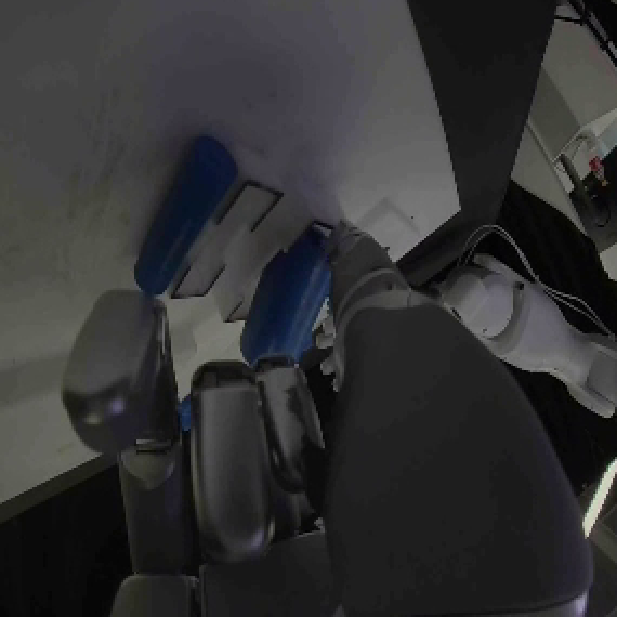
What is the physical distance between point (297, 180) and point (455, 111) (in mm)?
92

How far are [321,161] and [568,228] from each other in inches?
59.34

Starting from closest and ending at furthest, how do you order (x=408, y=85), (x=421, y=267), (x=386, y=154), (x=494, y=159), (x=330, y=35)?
(x=330, y=35) < (x=408, y=85) < (x=386, y=154) < (x=494, y=159) < (x=421, y=267)

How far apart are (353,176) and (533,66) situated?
0.421ft

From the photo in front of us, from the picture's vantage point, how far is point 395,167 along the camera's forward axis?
15.2 cm

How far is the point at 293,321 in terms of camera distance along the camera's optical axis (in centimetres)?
12.8

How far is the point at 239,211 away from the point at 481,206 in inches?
14.17

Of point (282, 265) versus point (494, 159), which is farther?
point (494, 159)

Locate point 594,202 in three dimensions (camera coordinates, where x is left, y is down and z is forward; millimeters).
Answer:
(-1418, -501, 995)

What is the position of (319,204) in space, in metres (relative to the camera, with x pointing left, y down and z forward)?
(-0.004, -0.037, 0.126)

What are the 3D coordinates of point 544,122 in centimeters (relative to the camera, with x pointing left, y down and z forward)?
(-108.5, -76.9, 100.8)

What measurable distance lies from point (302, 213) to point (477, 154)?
167mm

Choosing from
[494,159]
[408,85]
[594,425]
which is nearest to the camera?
[408,85]

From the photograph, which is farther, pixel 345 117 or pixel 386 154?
pixel 386 154

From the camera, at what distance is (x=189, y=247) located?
0.311 feet

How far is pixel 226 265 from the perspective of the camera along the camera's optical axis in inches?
4.71

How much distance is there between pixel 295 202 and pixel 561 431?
4.903 ft

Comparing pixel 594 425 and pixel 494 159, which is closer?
pixel 494 159

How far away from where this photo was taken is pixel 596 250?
36.74 inches

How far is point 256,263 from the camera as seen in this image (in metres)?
0.128

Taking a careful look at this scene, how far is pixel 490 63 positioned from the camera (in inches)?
4.21

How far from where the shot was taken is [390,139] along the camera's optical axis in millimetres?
128

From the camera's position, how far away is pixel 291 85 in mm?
80
